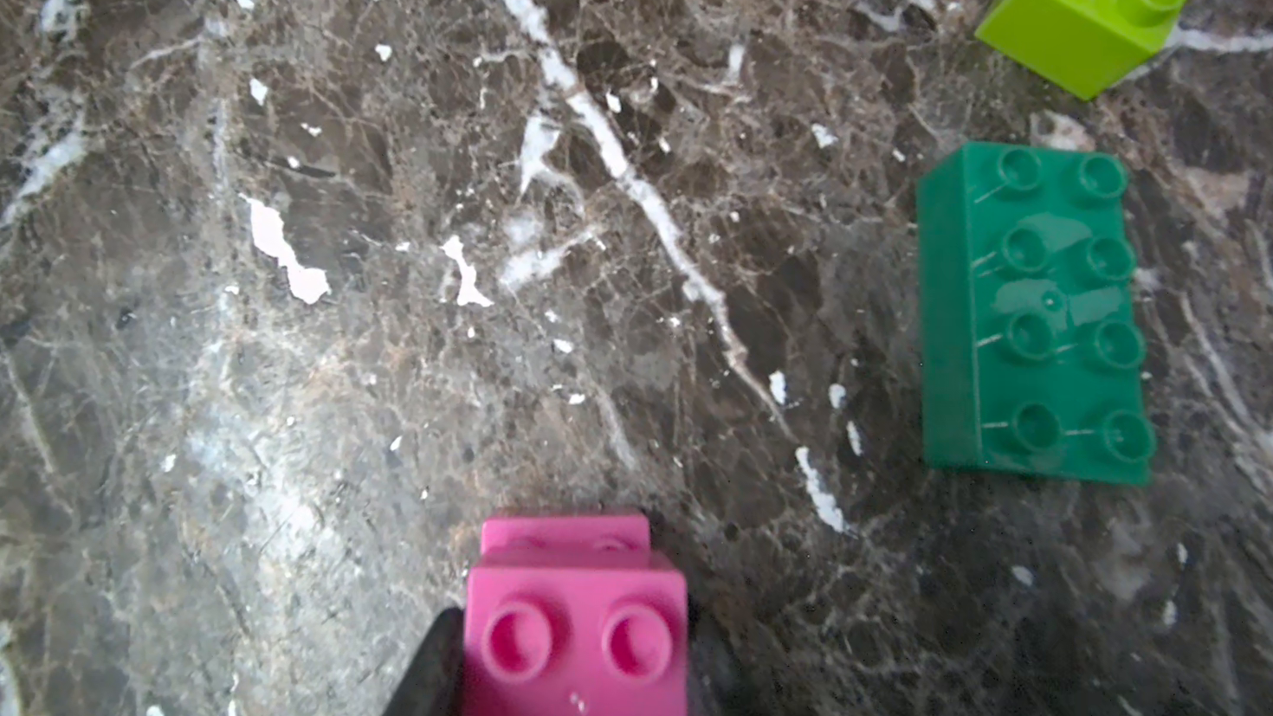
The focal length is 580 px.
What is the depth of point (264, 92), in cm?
15.2
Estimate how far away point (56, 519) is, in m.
0.13
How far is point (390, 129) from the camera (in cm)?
14.9
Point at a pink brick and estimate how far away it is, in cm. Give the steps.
Position in the image: (571, 713)
Edges: (465, 658), (686, 658)
Apparent size = 686 − 465 = 221 px
True size ≈ 3.1 cm
Depth = focal length × true size / apparent size = 580 × 3.1 / 221 = 8.1 cm
